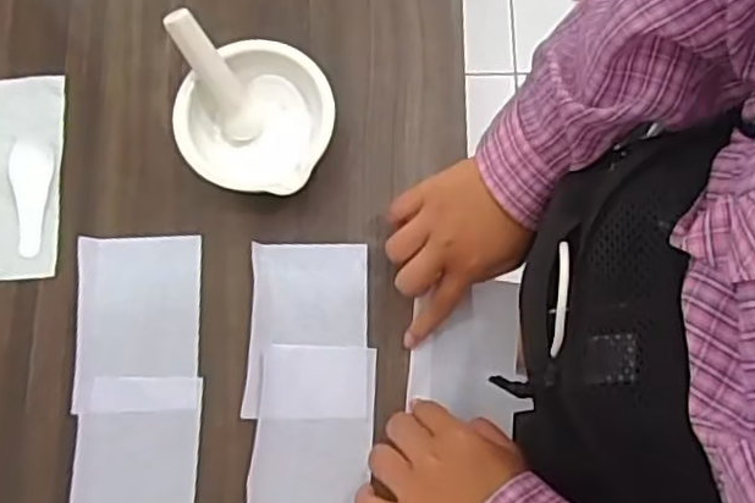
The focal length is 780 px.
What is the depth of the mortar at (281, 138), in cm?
51.5
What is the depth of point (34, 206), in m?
0.515
